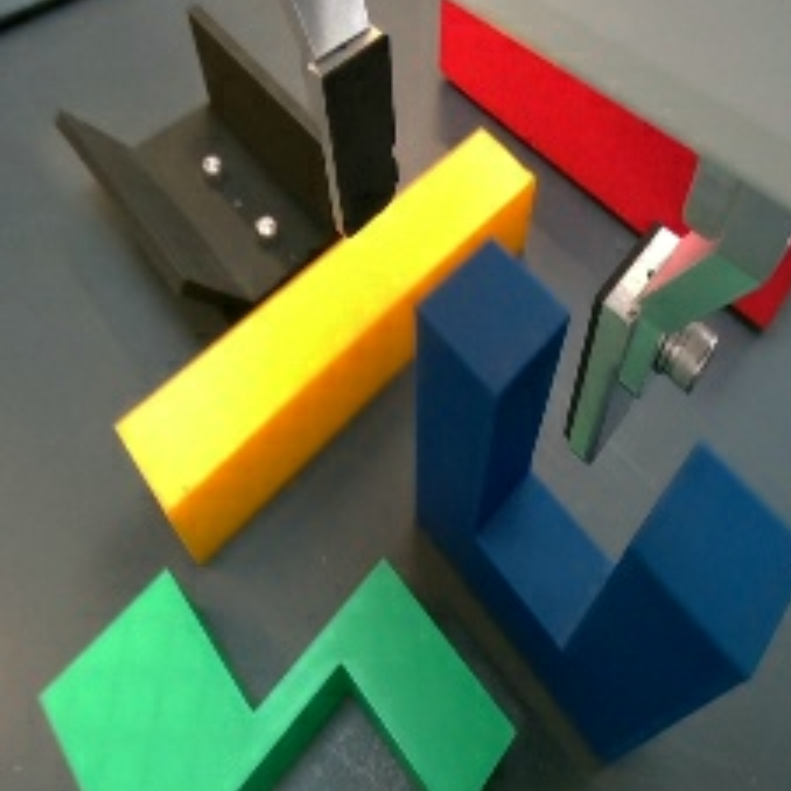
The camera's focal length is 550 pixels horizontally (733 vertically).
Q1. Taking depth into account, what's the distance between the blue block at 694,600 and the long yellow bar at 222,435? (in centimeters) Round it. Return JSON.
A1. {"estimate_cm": 16}

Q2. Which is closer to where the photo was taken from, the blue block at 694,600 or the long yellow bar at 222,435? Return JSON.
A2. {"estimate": "blue block"}

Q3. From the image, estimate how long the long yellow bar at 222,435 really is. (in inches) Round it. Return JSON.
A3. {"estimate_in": 8}

